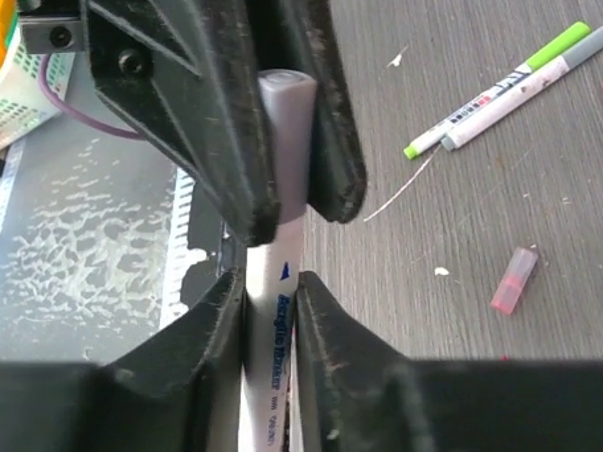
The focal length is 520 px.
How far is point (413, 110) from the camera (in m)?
0.40
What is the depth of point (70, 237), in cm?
59.8
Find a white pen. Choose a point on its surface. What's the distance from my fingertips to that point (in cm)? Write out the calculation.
Where the fingertips would meet: pixel (269, 281), depth ≈ 14.9 cm
White pen: pixel (288, 93), depth ≈ 9.8 cm
Forward = object depth - fingertip depth = 9.8 - 14.9 = -5.1 cm
Right of the fingertips ≈ 0.4 cm
Down from the fingertips ≈ -4.1 cm
Distance = sqrt(forward^2 + right^2 + down^2) = sqrt((-5.1)^2 + 0.4^2 + (-4.1)^2) = 6.6 cm
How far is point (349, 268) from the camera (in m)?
0.38
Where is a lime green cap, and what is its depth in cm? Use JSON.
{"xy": [577, 31], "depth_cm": 33.7}
